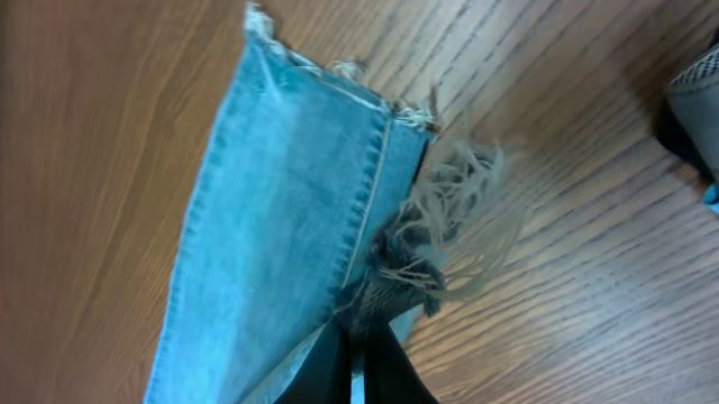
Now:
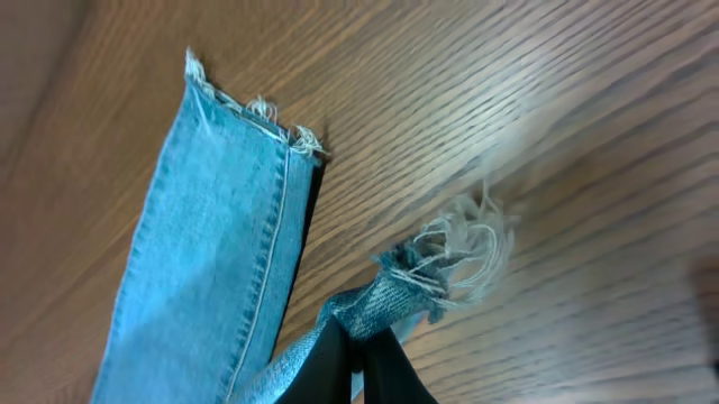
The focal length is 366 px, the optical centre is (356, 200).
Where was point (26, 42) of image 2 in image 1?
out of view
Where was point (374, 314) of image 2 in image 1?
on the gripper
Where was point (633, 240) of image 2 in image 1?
[551, 41]
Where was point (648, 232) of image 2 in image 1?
[563, 27]
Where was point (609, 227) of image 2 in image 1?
[527, 37]
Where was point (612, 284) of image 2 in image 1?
[546, 92]
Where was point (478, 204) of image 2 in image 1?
moved
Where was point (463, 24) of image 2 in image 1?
out of view
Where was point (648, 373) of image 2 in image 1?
[601, 166]
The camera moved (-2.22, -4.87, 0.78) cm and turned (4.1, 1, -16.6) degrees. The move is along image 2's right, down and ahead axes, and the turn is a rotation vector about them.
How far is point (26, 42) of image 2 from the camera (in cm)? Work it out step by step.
Match in image 1: out of view, so can't triangulate
Estimated depth ~ 30.1 cm
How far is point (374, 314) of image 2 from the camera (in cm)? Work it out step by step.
Match in image 1: it moves with the camera, so can't triangulate
Estimated depth ~ 8.4 cm
